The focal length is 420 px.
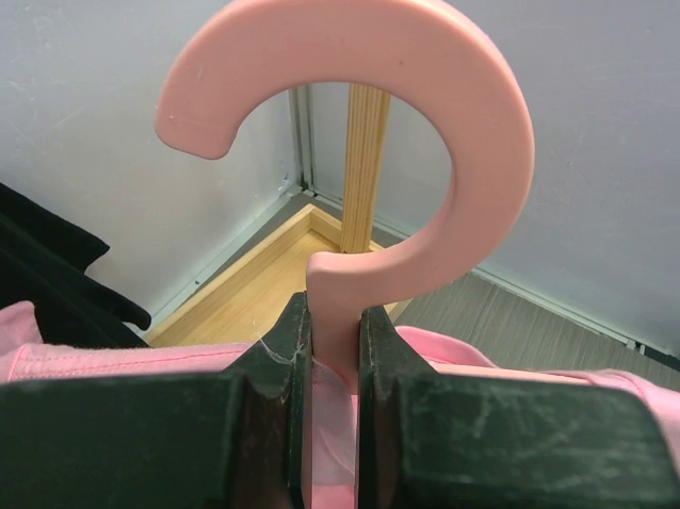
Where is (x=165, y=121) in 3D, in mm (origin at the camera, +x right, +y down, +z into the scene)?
(-34, -26, 82)

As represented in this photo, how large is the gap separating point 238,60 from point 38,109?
0.44 metres

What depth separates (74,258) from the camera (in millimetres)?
432

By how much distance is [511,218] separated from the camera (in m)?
0.09

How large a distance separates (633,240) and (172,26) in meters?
0.65

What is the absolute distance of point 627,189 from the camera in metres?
0.53

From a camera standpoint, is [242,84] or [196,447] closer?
[196,447]

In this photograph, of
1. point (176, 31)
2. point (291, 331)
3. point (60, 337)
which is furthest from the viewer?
point (176, 31)

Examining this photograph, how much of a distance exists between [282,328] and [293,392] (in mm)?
37

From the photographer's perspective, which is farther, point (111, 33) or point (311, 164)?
point (311, 164)

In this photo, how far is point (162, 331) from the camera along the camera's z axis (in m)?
0.58

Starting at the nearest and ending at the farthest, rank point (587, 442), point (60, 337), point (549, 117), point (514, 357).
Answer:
point (587, 442), point (60, 337), point (549, 117), point (514, 357)

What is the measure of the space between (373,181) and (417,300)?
228 millimetres

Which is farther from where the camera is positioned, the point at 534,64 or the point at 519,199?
the point at 534,64

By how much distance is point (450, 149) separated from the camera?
8.0 cm

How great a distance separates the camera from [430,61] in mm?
68

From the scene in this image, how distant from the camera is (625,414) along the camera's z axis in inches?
1.28

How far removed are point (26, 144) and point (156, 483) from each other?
1.602ft

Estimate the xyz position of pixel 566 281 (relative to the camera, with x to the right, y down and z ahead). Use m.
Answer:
(0.372, 0.045, 0.682)

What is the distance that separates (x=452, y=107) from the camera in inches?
2.89

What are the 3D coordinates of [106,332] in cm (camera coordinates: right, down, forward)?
(-19.0, 6.4, 33.7)

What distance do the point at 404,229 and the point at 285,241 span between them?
241 mm

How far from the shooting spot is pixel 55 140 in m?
0.42
